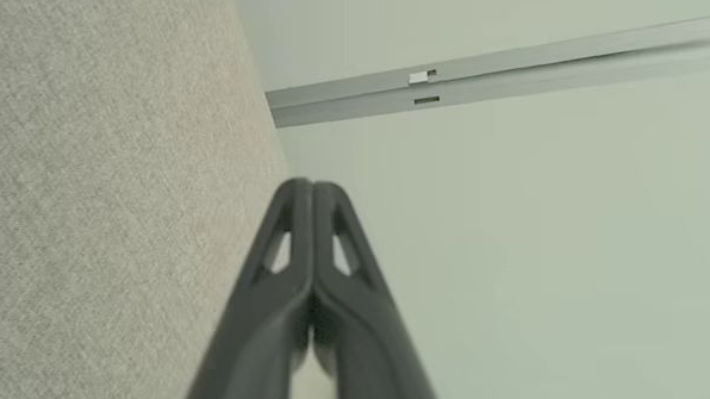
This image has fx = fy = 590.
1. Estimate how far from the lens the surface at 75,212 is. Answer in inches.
Somewhere near 7.5 in.
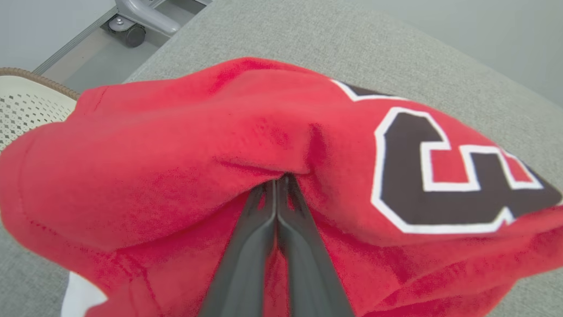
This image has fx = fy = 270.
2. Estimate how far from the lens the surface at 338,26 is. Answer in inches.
Somewhere near 7.9 in.
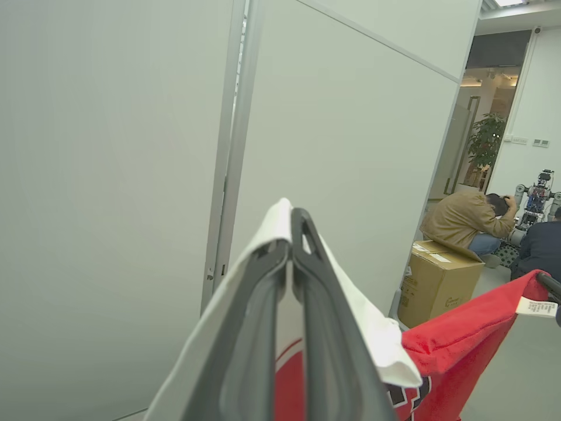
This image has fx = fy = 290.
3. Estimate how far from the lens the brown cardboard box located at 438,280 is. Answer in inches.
Somewhere near 52.9 in.
